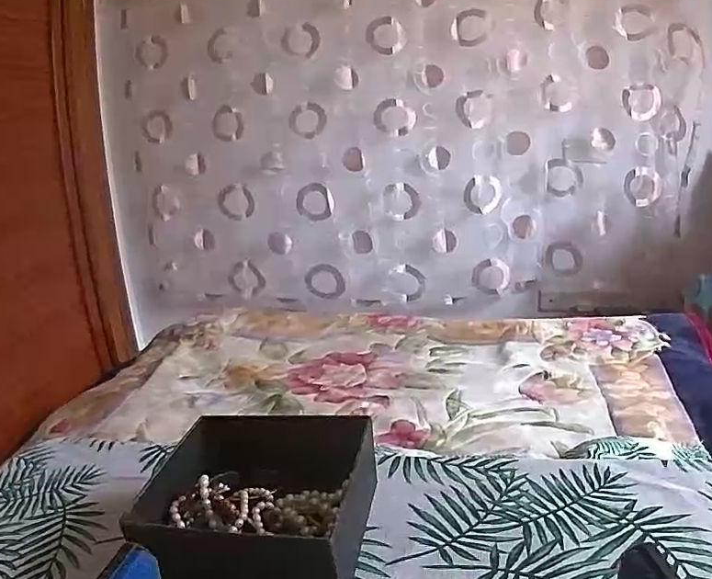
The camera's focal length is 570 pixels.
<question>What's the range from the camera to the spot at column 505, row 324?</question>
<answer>roughly 144 cm</answer>
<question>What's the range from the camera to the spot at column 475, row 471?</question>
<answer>roughly 38 cm</answer>
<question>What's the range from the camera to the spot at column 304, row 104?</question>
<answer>roughly 208 cm</answer>
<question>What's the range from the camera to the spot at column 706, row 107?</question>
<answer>roughly 178 cm</answer>
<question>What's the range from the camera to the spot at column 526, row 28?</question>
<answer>roughly 185 cm</answer>
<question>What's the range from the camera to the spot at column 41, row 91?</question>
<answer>roughly 116 cm</answer>
